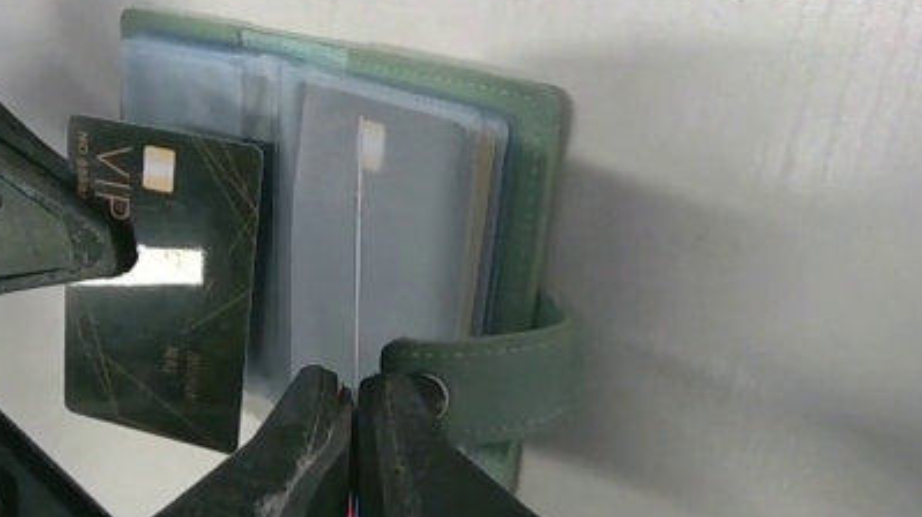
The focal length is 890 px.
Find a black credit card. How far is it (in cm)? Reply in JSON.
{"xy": [153, 333], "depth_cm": 23.2}
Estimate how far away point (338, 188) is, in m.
0.212
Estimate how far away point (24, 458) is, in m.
0.405
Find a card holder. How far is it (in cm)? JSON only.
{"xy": [502, 384], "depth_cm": 16.1}
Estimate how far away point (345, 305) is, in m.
0.218
